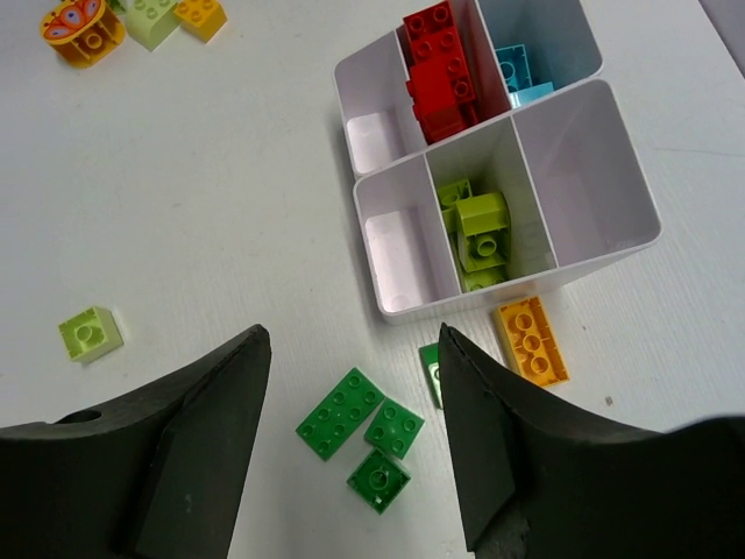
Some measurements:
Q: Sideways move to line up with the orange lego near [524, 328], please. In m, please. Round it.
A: 0.12 m right
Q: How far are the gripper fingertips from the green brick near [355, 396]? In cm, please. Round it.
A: 20 cm
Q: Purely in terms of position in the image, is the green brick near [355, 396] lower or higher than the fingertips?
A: lower
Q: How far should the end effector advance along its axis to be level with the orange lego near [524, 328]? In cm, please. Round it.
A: 11 cm
